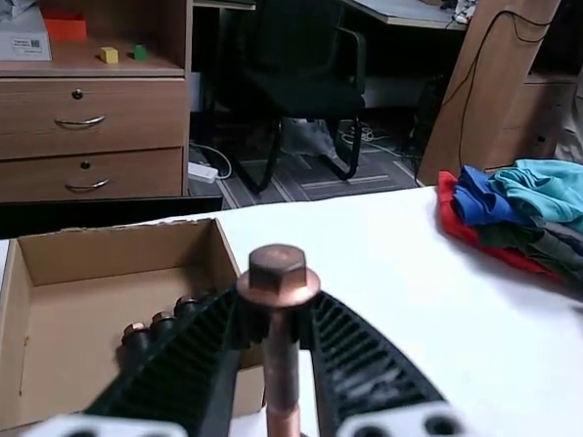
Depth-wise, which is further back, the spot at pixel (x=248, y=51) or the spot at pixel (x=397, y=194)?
The spot at pixel (x=248, y=51)
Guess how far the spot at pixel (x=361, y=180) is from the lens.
7.1 feet
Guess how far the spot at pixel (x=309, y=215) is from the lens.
1.7 feet
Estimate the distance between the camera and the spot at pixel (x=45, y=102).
3.5 feet
